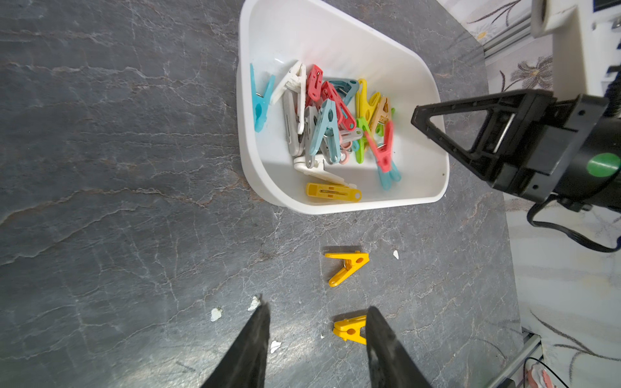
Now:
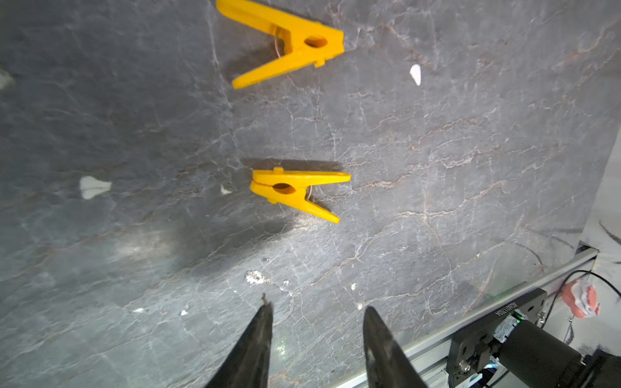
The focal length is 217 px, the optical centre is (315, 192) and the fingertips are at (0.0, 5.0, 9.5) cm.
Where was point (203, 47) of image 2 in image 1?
[317, 270]
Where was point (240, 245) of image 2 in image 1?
[327, 369]
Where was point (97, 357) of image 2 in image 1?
out of view
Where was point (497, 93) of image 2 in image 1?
[435, 250]
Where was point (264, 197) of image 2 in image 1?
[341, 337]
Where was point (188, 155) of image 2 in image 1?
[309, 320]
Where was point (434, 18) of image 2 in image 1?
[399, 228]
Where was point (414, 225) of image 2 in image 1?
[411, 339]
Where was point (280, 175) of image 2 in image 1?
[349, 324]
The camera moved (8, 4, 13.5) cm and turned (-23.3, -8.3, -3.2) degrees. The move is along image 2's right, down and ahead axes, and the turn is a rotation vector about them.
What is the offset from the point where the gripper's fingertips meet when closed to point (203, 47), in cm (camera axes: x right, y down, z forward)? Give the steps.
Match in image 1: (317, 270)
Lens distortion: small
Corrected for the turn = (317, 270) rotated by (23.3, 8.3, 3.2) degrees = (346, 180)
Parallax in x = 346 - 203 = 143 px
Pixels from centre = 346 - 315 = 31 px
Depth = (focal length × move right - pixels from centre × move ahead) / parallax = (217 × 8 - 31 × 13.5) / 143 = (1736 - 418.5) / 143 = 1317.5 / 143 = 9.2 cm
Right of the camera ≈ -4.8 cm
Down from the camera ≈ -5.8 cm
Offset = (right, down, depth) - fingertips = (-4.8, -5.8, 9.2) - (0.0, 5.0, 9.5) = (-4.8, -10.8, -0.3) cm
If I closed now, would that point be between the fingertips? no
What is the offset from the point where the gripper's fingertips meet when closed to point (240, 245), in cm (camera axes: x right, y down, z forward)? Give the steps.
Match in image 1: (327, 369)
Lens distortion: small
Corrected for the turn = (327, 369) rotated by (23.3, 8.3, 3.2) degrees = (348, 256)
Parallax in x = 348 - 240 = 108 px
Pixels from centre = 348 - 315 = 33 px
Depth = (focal length × move right - pixels from centre × move ahead) / parallax = (217 × 8 - 33 × 13.5) / 108 = (1736 - 445.5) / 108 = 1290.5 / 108 = 11.9 cm
Right of the camera ≈ -4.1 cm
Down from the camera ≈ 2.7 cm
Offset = (right, down, depth) - fingertips = (-4.1, 2.7, 11.9) - (0.0, 5.0, 9.5) = (-4.1, -2.3, 2.4) cm
If I closed now, would that point be between the fingertips? no
